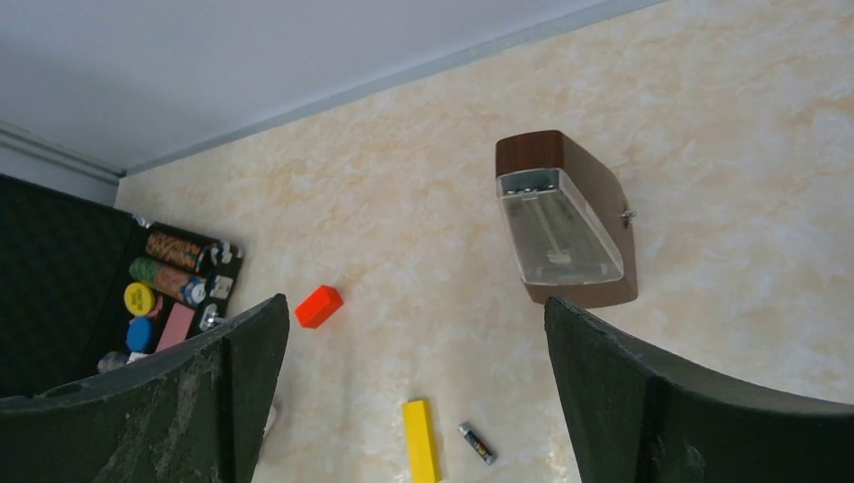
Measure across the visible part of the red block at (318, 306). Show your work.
Physical size ≈ 5.7 cm
Opposite edges: (300, 324), (336, 290)
Apparent size = √((336 − 300)² + (324 − 290)²) = 50 px
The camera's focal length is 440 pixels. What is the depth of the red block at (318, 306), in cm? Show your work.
Distance from the camera = focal length × physical size ÷ apparent size = 440 × 5.7 ÷ 50 = 50.2 cm
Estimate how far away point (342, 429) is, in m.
0.473
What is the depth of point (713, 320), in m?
0.348
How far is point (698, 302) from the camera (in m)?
0.356
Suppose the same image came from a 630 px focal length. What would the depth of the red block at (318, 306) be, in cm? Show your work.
Distance from the camera = focal length × physical size ÷ apparent size = 630 × 5.7 ÷ 50 = 71.8 cm
